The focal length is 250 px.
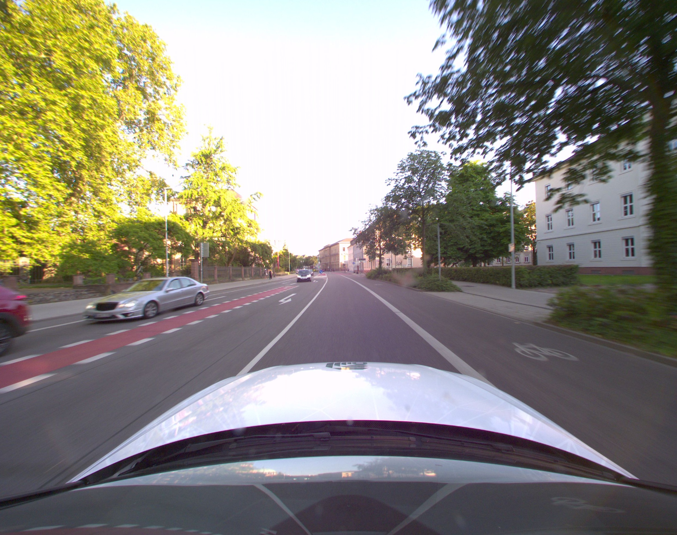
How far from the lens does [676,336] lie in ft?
13.9

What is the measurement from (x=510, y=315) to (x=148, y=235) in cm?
2488

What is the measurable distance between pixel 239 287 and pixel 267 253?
2178 cm

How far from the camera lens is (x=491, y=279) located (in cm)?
1905

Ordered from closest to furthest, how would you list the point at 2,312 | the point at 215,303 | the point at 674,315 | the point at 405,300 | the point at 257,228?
1. the point at 674,315
2. the point at 2,312
3. the point at 405,300
4. the point at 215,303
5. the point at 257,228

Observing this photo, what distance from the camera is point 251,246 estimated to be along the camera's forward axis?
41.9 meters

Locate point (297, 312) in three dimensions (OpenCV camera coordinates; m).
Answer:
(-1.61, 1.62, 8.92)

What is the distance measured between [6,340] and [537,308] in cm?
1436

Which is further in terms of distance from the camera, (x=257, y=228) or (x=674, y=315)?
(x=257, y=228)

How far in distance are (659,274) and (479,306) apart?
5.12 metres

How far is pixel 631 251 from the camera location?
948 inches

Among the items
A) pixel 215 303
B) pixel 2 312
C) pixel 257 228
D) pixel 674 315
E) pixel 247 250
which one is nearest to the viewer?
pixel 674 315

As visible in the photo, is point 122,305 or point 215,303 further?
point 215,303

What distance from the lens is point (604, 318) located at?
5.41m

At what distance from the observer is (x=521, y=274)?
16.0 m

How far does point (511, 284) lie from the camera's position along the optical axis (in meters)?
17.2

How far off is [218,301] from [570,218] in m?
39.0

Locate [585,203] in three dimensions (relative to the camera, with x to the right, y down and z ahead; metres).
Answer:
(6.49, -1.66, 6.79)

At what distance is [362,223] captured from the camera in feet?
120

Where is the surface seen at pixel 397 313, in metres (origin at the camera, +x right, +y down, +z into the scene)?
(1.82, 1.56, 8.41)

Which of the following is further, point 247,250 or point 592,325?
point 247,250

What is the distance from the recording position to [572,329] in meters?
5.73

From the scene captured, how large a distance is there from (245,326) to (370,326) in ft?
11.2
